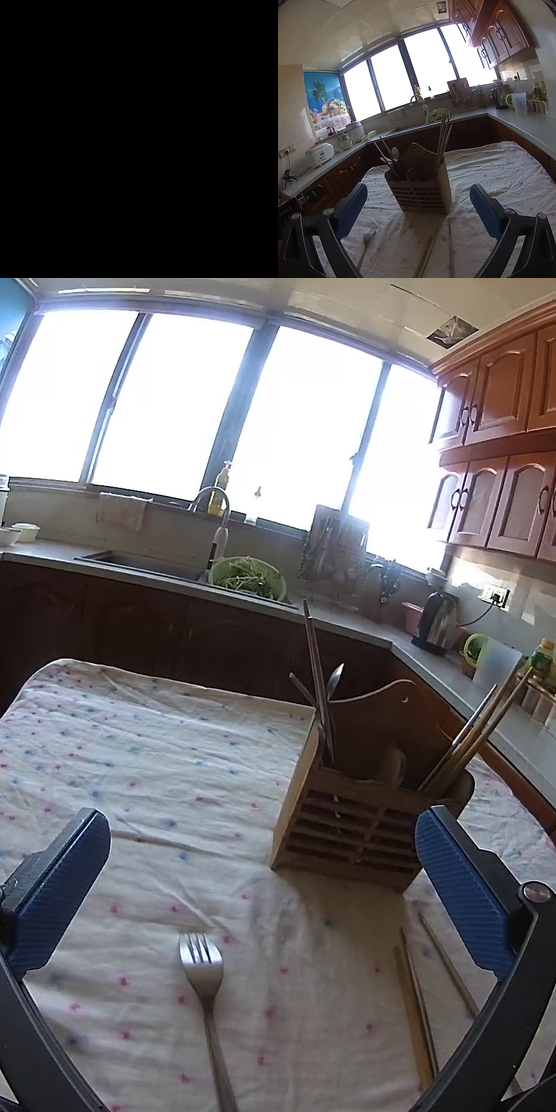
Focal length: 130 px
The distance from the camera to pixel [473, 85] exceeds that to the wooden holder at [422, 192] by 4.7 feet.
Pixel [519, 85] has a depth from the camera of 3.5 feet.
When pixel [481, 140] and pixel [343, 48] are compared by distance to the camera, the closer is pixel [481, 140].
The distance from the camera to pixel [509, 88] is 4.5 feet.
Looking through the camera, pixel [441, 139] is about 1.0 feet away.
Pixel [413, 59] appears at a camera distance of 6.0 feet.
